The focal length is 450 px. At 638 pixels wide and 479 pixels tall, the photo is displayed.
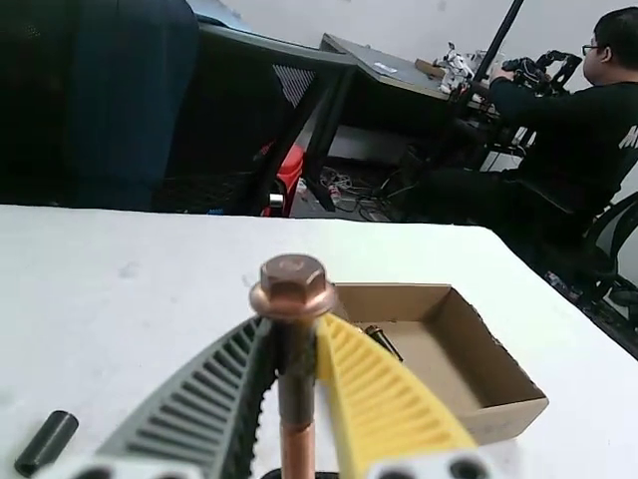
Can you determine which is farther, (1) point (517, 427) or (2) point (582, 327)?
(2) point (582, 327)

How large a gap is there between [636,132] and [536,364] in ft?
3.057

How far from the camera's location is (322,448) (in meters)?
0.320

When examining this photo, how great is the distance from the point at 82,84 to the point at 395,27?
5.551 feet

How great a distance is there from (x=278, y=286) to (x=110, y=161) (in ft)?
1.308

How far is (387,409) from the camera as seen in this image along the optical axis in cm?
8.4

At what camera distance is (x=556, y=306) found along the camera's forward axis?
58.9 centimetres

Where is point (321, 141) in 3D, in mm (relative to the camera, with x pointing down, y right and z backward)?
(-319, 41, -1557)

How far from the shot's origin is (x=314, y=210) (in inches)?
60.11

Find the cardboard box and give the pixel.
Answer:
(498, 400)

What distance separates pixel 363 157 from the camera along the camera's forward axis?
74.30 inches

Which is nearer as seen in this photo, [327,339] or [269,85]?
[327,339]

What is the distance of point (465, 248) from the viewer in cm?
62.6

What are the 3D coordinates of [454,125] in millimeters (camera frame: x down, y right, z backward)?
(-367, 489, -1535)

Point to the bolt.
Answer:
(294, 289)

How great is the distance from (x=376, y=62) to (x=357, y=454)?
1.664m

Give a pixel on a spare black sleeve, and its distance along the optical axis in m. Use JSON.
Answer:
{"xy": [45, 441], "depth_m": 0.245}

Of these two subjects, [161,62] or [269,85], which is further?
[269,85]

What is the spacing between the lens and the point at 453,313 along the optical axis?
45.3cm

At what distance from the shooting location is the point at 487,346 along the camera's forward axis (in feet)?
1.362
